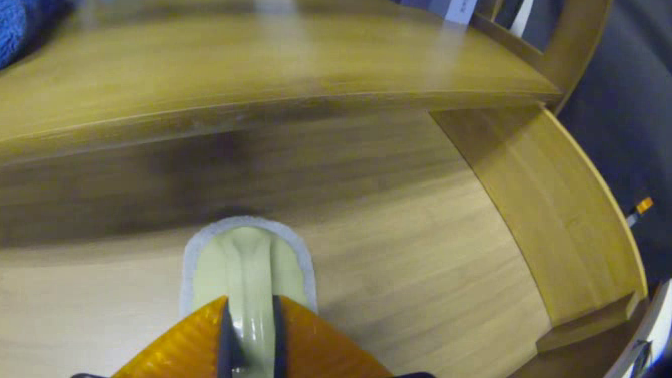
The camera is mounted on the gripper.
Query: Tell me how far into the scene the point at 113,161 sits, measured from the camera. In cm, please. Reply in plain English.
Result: Around 20.3cm.
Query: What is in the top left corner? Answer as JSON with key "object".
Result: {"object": "fuzzy blue fabric"}
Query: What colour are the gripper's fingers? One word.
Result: Orange
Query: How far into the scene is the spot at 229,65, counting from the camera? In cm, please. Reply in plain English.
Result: 11.8cm from the camera.
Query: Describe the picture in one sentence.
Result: A gripper with two fingers is at a pale, handle-like piece with a grey border on a light wooden panel, below the edge of a wooden surface.
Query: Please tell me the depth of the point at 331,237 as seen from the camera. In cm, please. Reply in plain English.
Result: I'd estimate 21.0cm.
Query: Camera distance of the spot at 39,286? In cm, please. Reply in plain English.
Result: Roughly 12.9cm.
